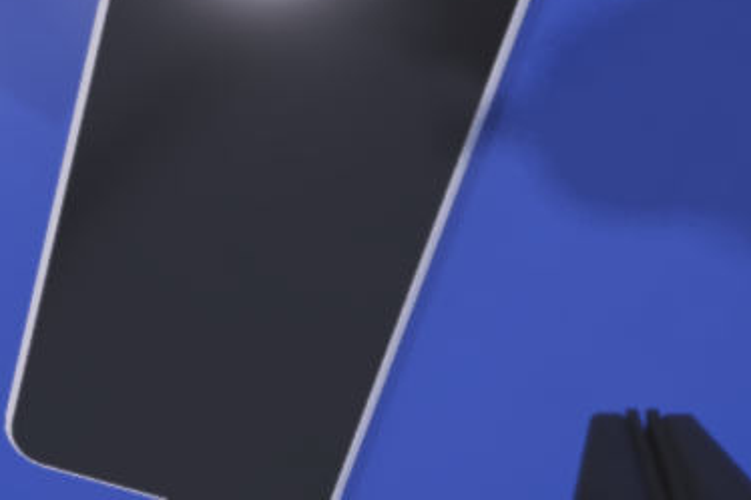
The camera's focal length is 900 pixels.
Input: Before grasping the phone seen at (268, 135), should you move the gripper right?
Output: no
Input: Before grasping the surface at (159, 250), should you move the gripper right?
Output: no
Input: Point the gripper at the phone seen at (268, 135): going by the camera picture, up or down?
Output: Seen from the hand camera, aiming at the phone seen at (268, 135) calls for a shift up.
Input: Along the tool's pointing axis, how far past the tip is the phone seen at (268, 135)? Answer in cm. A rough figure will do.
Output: The forward distance from the fingertips along the tool axis to the phone seen at (268, 135) is 8 cm.
